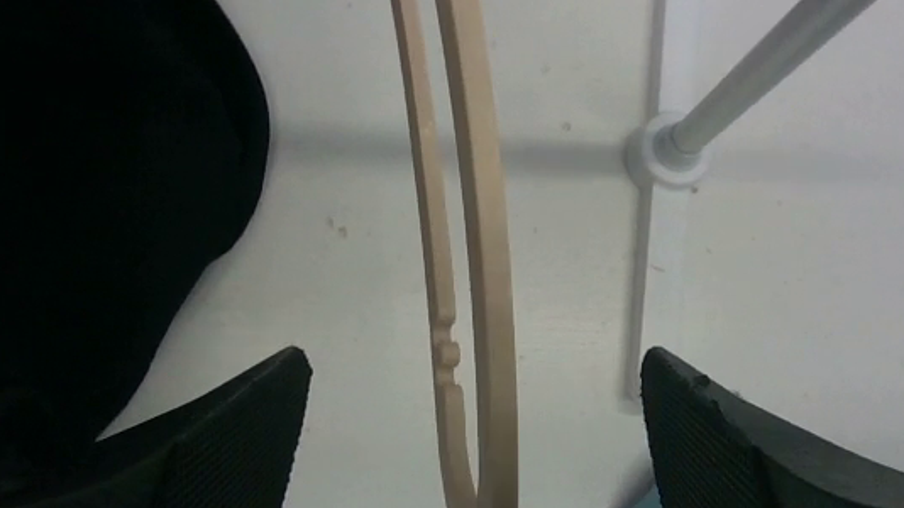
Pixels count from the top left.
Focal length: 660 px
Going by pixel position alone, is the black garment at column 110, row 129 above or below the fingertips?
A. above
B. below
A
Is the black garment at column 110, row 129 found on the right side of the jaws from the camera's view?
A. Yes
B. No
B
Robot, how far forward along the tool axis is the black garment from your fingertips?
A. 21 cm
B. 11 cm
A
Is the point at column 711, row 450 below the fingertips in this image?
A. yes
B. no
A
